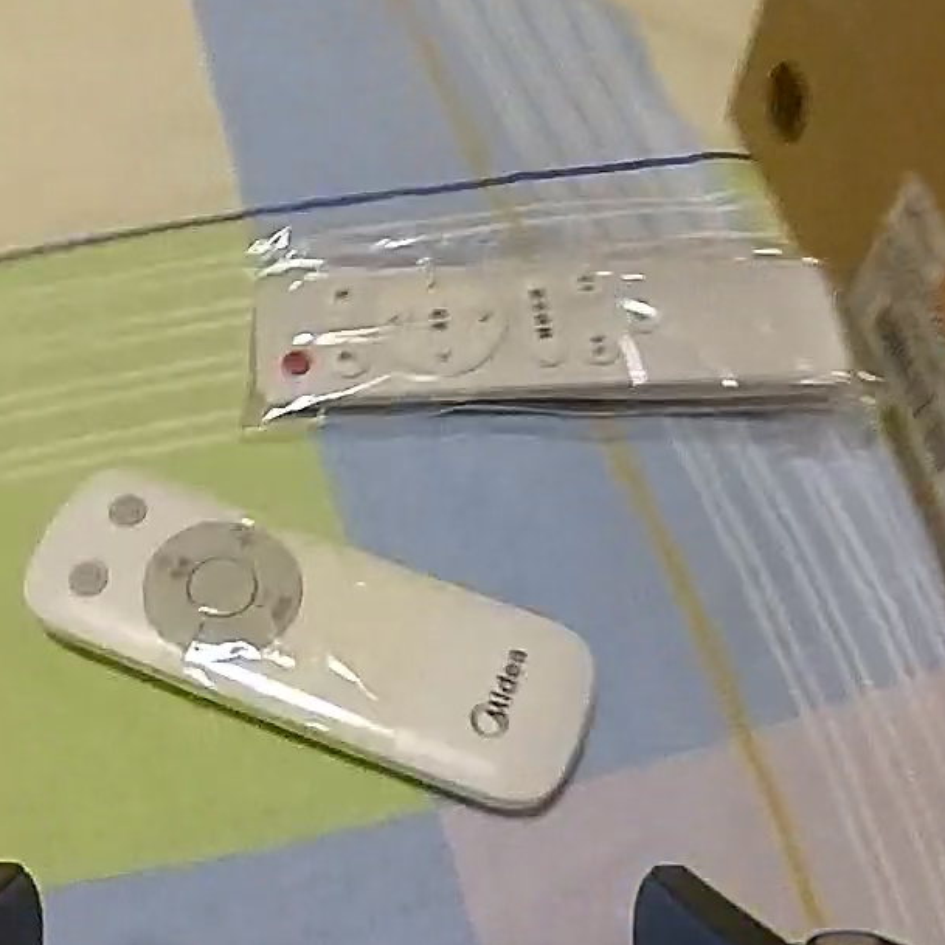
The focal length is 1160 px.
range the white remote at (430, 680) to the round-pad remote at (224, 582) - 46 millimeters
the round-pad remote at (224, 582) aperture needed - 32 millimeters
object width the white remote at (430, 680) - 39 millimeters
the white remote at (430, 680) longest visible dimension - 116 millimeters
